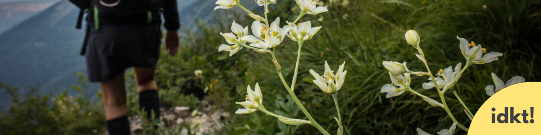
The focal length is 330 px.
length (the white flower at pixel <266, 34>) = 0.9 inches
